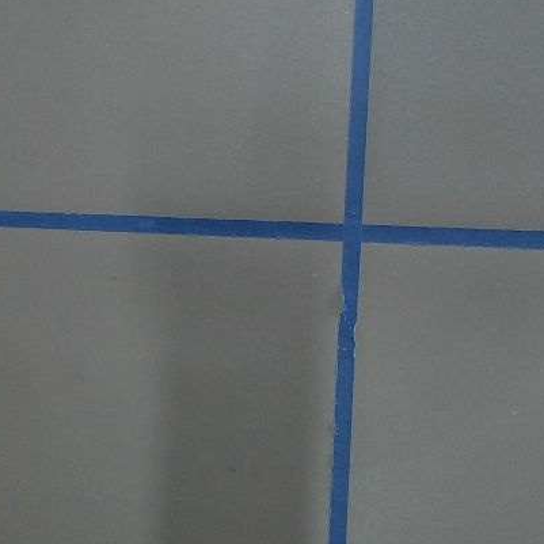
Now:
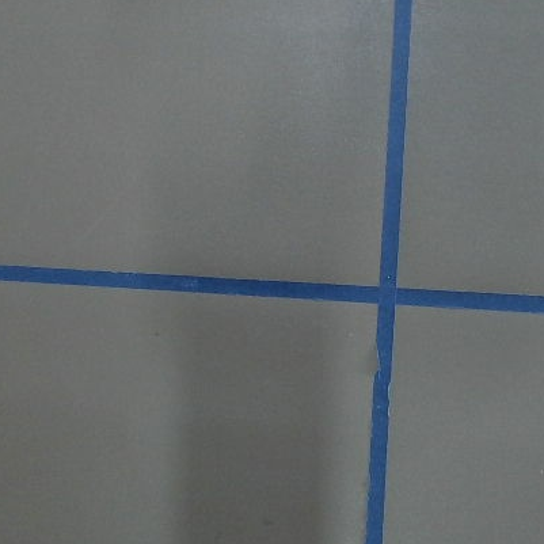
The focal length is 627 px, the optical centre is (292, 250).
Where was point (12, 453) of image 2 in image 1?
out of view
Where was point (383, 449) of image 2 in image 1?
[349, 393]
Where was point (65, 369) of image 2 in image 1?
[19, 316]
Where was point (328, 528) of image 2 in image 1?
[293, 474]
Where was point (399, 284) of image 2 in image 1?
[364, 220]
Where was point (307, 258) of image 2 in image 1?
[268, 195]
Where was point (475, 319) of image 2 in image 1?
[444, 256]
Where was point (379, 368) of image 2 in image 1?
[344, 309]
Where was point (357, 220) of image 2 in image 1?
[321, 154]
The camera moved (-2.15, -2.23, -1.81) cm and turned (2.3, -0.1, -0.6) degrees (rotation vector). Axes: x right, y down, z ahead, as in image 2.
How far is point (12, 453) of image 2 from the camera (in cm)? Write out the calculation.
In image 1: out of view, so can't triangulate
Depth ≈ 40.0 cm
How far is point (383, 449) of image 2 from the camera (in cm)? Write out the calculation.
In image 1: (349, 393)
Lens distortion: small
With the camera's turn undone = (349, 393) rotated by (-2.3, 0.1, 0.6) degrees = (349, 420)
Parallax in x = 349 − 383 = -34 px
Pixels from centre = 349 − 292 = 57 px
Depth = (focal length × move right − pixels from centre × move ahead) ÷ parallax = (627 × (-2.15) − 57 × (-1.81)) ÷ (-34) = (-1348.05 − (-103.17)) ÷ (-34) = -1244.88 ÷ (-34) = 36.6 cm
